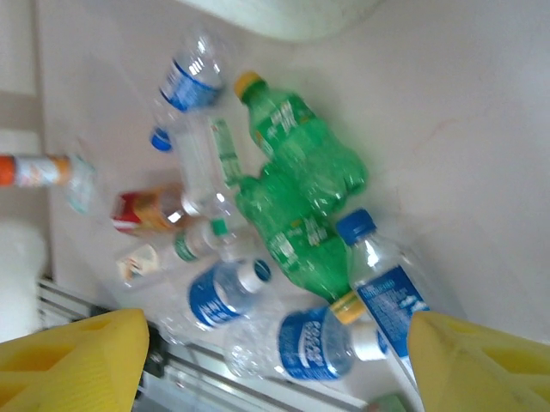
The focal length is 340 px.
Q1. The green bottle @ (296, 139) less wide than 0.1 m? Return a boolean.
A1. True

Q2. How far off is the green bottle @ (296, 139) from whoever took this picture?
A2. Its depth is about 0.283 m.

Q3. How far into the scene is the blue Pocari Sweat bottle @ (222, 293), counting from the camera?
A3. It's about 0.344 m away.

